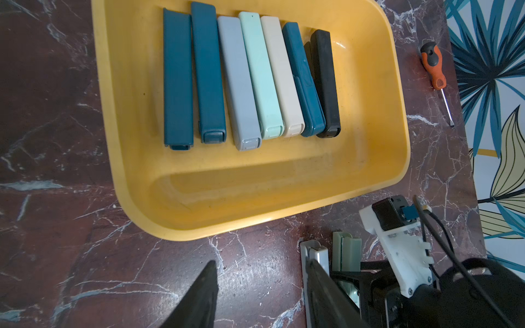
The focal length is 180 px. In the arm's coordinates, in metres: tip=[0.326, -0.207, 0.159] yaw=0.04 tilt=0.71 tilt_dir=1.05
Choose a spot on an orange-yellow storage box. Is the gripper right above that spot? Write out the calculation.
Orange-yellow storage box: at (199, 230)
Where the gripper would land: (228, 235)
Error right in the image ~ -0.025 m
Error up in the image ~ 0.006 m
Image right, in the arm's axes = (cos(yaw), sin(yaw)) = (cos(0.04), sin(0.04)) = (0.999, 0.040)
Image up, in the arm's axes = (-sin(yaw), cos(yaw)) = (-0.040, 0.999)
Move = error right * image right + error up * image up = -0.025 * (0.999, 0.040) + 0.006 * (-0.040, 0.999) = (-0.025, 0.005) m
Goal = tip + move = (0.326, -0.207) + (-0.025, 0.005) = (0.301, -0.202) m
Length of the move = sqrt((-0.025)**2 + 0.005**2) = 0.025 m
Lined up (within 0.02 m)? 0.025 >= 0.02, so no
